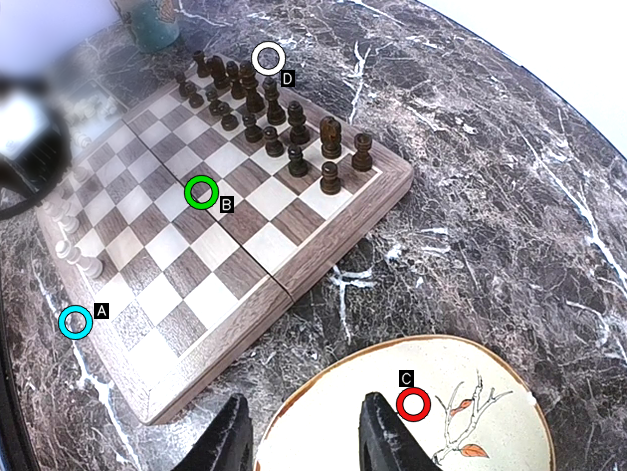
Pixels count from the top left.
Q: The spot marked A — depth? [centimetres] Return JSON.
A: {"answer_cm": 25.4}
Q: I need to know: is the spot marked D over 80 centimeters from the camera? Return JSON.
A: {"answer": false}
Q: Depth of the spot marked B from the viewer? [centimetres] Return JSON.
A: {"answer_cm": 27.2}
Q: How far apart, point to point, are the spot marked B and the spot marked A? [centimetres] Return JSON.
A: {"answer_cm": 17.2}
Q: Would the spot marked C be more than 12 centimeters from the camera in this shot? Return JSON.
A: {"answer": true}
